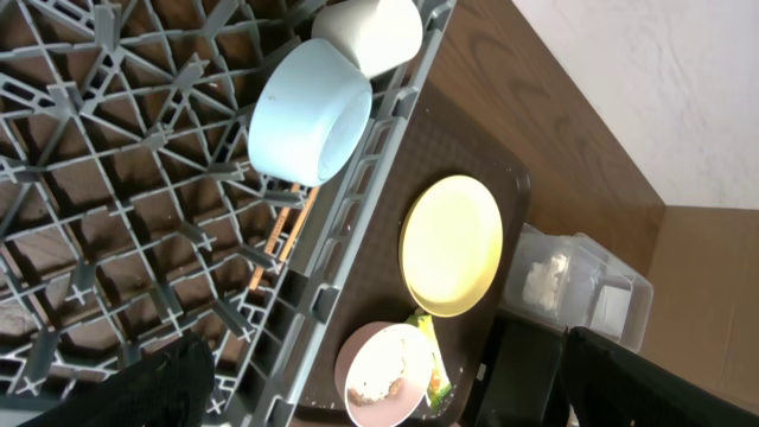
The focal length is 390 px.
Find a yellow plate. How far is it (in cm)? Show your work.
Location: (452, 233)
Opposite edges: (451, 177), (451, 316)
Span in the image = 316 − 177 = 139 px
Physical span ≈ 18.2 cm
Depth = focal length × physical span / span in the image = 390 × 18.2 / 139 = 51.1 cm
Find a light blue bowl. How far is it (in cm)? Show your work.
Location: (310, 119)
Opposite edges: (280, 177), (341, 55)
Span in the image = √((341 − 280)² + (177 − 55)²) = 136 px
Physical span ≈ 10.1 cm
Depth = focal length × physical span / span in the image = 390 × 10.1 / 136 = 29.0 cm
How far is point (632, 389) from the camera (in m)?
0.070
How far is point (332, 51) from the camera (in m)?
0.285
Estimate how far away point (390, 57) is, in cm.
33.1
